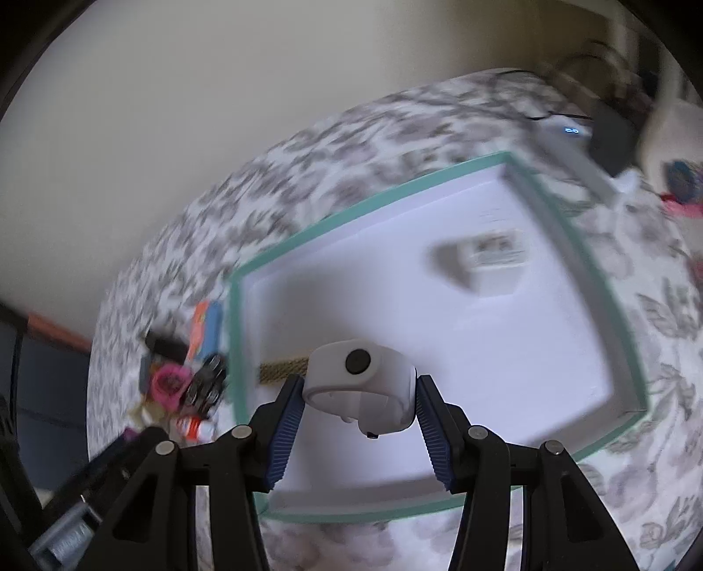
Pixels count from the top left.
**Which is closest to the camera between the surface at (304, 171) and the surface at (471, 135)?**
The surface at (471, 135).

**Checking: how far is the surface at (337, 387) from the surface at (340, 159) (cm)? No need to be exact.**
29 centimeters.

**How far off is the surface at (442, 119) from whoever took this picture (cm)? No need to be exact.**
26 centimeters.

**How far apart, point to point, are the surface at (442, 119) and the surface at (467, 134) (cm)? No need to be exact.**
5 centimeters.

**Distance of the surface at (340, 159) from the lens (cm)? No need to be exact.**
29 centimeters.

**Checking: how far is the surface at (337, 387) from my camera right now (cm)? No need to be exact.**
9 centimeters.

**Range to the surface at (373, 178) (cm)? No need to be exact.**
26 centimeters.

